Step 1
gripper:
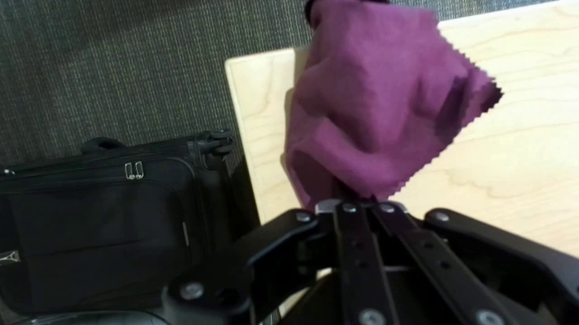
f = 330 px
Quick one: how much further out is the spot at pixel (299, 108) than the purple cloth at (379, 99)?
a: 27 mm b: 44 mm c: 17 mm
a
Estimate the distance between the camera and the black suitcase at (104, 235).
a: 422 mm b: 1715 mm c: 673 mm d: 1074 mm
c
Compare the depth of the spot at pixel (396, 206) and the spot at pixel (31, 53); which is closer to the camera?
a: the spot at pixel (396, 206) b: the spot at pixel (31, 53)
a
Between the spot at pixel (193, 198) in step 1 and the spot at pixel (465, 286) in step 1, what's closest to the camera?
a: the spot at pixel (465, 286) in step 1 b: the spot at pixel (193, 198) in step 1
a
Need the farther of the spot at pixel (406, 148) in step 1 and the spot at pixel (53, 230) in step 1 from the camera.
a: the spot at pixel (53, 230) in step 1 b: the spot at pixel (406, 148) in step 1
a
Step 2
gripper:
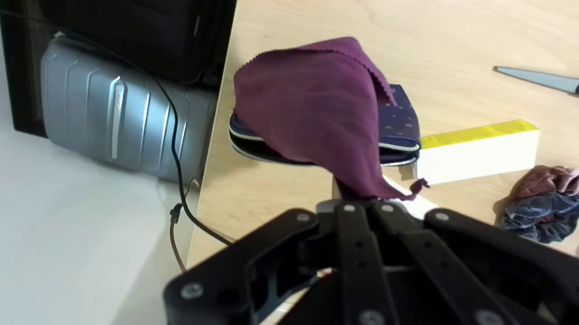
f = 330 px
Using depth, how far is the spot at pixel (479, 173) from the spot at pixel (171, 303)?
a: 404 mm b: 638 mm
a
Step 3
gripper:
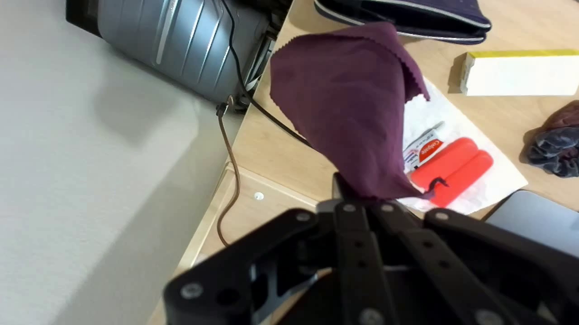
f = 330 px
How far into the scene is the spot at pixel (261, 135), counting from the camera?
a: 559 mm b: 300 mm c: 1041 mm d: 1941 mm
a
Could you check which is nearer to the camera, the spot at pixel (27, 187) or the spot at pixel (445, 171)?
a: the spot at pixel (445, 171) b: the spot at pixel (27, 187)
a
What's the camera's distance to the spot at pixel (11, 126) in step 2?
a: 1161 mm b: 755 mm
a
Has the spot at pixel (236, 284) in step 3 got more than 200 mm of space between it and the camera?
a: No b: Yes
a
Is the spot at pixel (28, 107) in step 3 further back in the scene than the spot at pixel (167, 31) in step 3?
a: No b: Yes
a
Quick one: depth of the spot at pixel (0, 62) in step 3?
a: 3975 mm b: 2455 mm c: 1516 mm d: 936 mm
d
